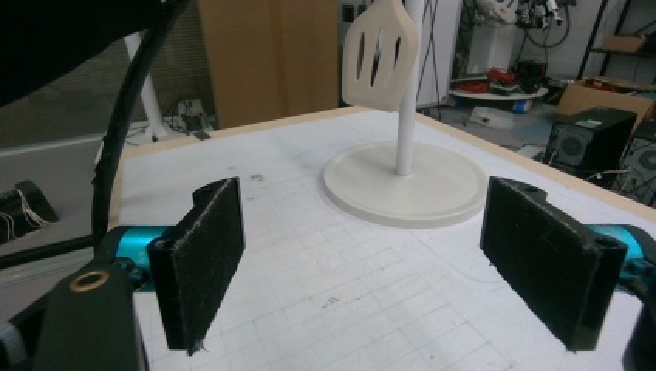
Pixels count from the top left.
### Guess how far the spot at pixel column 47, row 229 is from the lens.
That's 1.50 m.

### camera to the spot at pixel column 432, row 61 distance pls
2.35 m.

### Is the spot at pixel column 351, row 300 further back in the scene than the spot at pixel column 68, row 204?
no

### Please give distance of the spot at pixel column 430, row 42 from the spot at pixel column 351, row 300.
Straight line: 2.40 m.

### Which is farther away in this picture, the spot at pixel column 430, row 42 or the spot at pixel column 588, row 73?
The spot at pixel column 588, row 73 is more distant.

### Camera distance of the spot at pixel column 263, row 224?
It's roughly 0.36 m from the lens.

